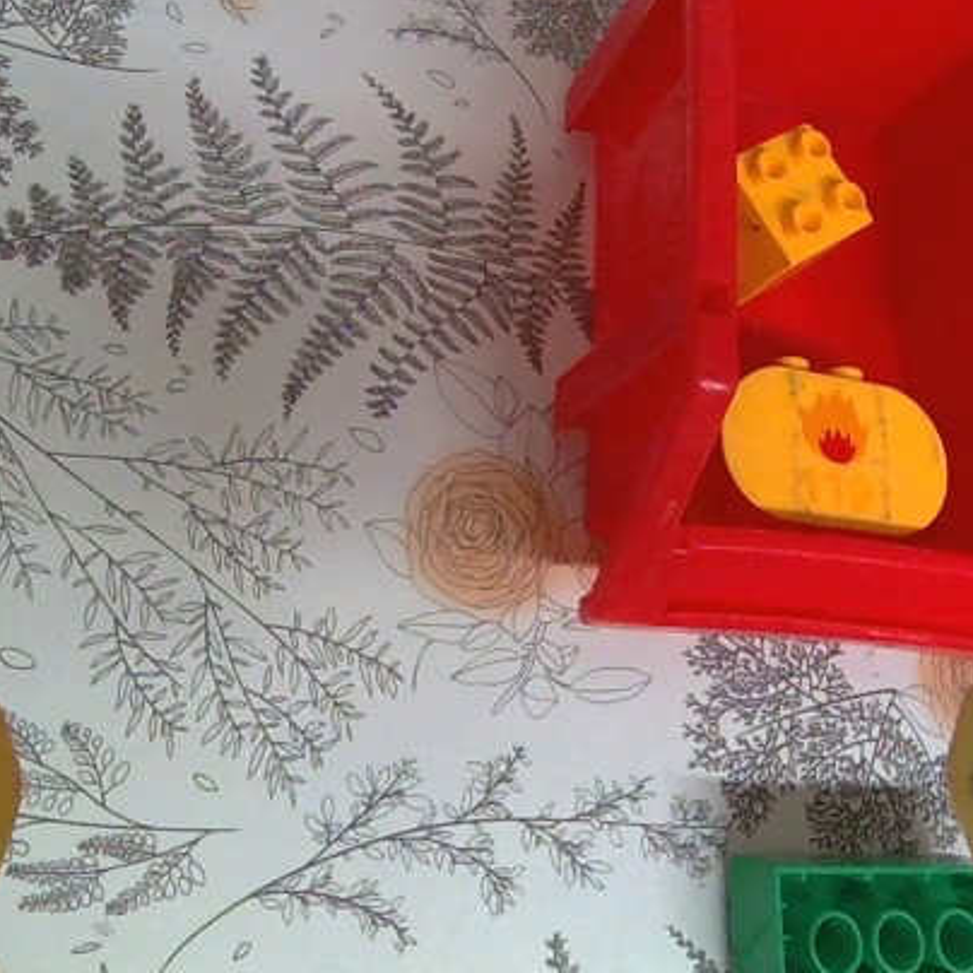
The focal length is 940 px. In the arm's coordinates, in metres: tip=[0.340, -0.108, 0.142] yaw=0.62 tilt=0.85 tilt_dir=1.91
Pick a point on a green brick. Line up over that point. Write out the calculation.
Green brick: pixel (865, 921)
Spot straight below the gripper: (310, 745)
Gap right in the image ≈ 0.123 m
Gap up in the image ≈ -0.040 m
Image right, in the arm's axes = (cos(yaw), sin(yaw)) = (cos(0.62), sin(0.62)) = (0.814, 0.581)
Image up, in the arm's axes = (-sin(yaw), cos(yaw)) = (-0.581, 0.814)
Move = gap right × image right + gap up × image up = 0.123 × (0.814, 0.581) + (-0.040) × (-0.581, 0.814) = (0.123, 0.039) m
New position = tip + move = (0.340, -0.108) + (0.123, 0.039) = (0.463, -0.069) m
Distance to move = √(0.123² + 0.039²) = 0.129 m
Lined up before moving (within 0.02 m)? 0.129 ≥ 0.02, so no
